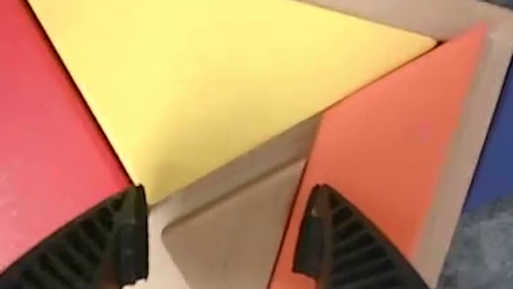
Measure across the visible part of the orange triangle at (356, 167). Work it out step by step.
Physical span ≈ 2.6 cm
Endpoints: (310, 152), (433, 193)
Span in pixels = √((433 - 310)² + (193 - 152)²) = 130 px
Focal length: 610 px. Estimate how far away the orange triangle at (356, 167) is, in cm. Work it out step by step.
Distance from the camera = focal length · physical span / span in pixels = 610 · 2.6 / 130 = 12.2 cm
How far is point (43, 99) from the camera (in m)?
0.131
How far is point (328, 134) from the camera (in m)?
0.125
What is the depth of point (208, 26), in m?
0.127
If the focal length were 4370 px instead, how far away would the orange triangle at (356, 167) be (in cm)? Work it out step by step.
Distance from the camera = focal length · physical span / span in pixels = 4370 · 2.6 / 130 = 87.4 cm
